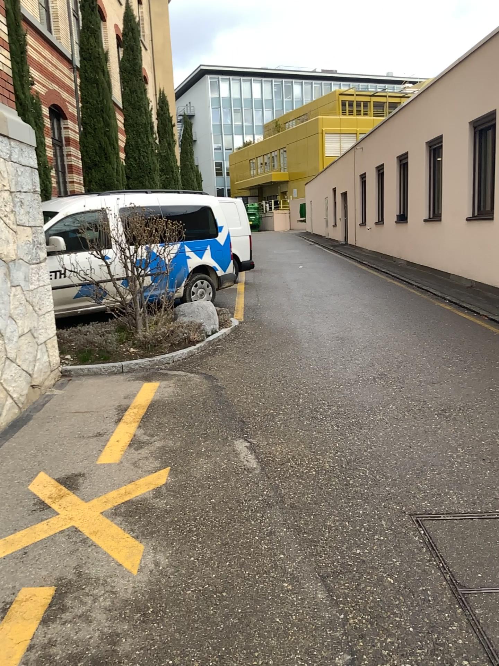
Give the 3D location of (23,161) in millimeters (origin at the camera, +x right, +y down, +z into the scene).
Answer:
(-1859, -1357, 4566)

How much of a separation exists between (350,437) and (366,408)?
0.58 m

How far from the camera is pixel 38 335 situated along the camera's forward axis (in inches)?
188

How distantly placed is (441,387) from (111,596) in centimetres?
344

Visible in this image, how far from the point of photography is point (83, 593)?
2.28 metres

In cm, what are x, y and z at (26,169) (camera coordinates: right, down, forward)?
(-185, -130, 460)

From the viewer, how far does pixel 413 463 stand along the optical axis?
339 cm

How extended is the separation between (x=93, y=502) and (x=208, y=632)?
1017mm

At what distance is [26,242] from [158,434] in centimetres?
203

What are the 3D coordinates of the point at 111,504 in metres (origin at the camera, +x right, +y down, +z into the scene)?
(-0.71, 0.93, 2.87)

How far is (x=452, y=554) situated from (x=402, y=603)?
0.43 m

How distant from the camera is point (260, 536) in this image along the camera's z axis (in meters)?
2.66

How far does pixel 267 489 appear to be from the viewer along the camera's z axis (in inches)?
123

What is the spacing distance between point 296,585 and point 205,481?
105 centimetres

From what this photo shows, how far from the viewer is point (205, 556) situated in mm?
2508

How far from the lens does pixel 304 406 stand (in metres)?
4.36

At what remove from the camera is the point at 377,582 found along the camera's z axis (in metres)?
2.31

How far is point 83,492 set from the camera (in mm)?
3109
